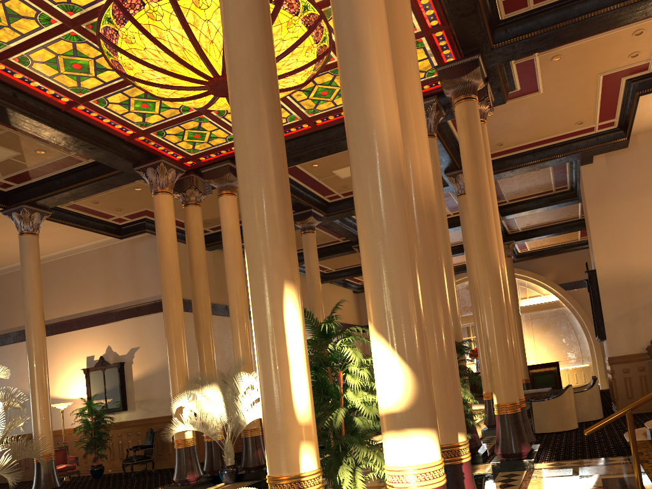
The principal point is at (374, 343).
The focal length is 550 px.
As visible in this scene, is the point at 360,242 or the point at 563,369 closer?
the point at 360,242

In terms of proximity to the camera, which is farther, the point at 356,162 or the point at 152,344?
the point at 152,344

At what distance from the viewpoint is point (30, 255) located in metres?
11.1

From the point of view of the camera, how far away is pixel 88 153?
9284mm

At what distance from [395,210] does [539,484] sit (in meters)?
4.42

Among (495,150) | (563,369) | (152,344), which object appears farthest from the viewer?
(563,369)

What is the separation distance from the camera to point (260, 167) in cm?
366

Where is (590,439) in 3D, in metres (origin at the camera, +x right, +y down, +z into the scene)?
(3.82, 1.66, 9.51)

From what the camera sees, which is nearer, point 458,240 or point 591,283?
point 591,283

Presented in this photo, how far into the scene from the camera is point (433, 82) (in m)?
8.93

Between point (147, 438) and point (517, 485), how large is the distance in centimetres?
1017

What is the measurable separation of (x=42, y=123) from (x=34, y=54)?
1.32 m

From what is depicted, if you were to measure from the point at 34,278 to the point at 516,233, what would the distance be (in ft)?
49.7

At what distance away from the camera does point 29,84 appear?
769cm

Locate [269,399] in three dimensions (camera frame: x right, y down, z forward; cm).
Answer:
(-64, 36, 356)

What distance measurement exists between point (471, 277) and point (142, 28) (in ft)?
25.9

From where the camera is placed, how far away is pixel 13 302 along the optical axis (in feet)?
53.3

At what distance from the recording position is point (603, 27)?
7645 mm

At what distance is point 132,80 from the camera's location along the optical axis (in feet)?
24.8

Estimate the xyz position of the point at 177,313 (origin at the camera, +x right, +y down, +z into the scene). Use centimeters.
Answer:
(-342, -53, 984)

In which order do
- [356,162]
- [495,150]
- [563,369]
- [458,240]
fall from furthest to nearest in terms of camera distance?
[563,369] → [458,240] → [495,150] → [356,162]

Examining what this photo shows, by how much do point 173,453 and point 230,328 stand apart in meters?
4.15

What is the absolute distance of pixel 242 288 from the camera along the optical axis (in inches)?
409
